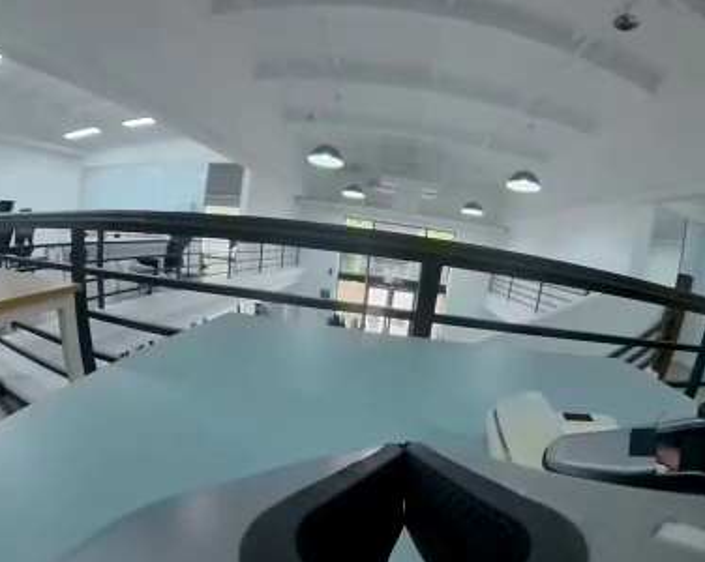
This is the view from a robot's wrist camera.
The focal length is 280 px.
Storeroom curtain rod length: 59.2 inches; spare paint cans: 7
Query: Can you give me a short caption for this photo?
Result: A gripper points across a pale blue-green tabletop beside a dark railing in a bright, open indoor space.
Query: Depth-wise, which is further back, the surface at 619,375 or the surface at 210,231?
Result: surface at 210,231
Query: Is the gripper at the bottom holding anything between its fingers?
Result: No, nothing
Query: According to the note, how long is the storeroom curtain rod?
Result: The storeroom curtain rod is 59.2 inches long.
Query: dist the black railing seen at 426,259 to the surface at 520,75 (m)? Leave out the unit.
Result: 4.163
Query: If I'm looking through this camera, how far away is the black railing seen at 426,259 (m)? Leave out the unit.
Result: 0.809
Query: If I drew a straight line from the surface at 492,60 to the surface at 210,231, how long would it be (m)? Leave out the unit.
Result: 4.188
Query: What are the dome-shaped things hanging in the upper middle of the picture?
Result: Pendant ceiling lamps
